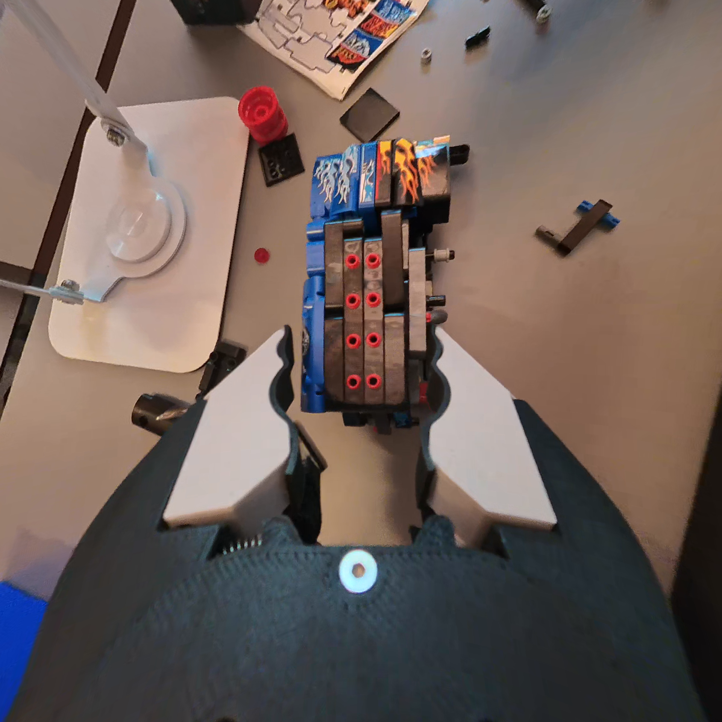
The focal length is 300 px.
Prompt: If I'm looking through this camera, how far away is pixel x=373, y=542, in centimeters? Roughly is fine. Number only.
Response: 20

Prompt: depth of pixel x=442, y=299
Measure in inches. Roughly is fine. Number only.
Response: 6

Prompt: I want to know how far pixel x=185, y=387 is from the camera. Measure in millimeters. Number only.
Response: 236

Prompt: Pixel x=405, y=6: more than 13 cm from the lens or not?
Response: yep

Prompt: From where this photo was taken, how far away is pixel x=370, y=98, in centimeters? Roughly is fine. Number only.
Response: 22

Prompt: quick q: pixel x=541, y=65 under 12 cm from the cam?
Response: nope

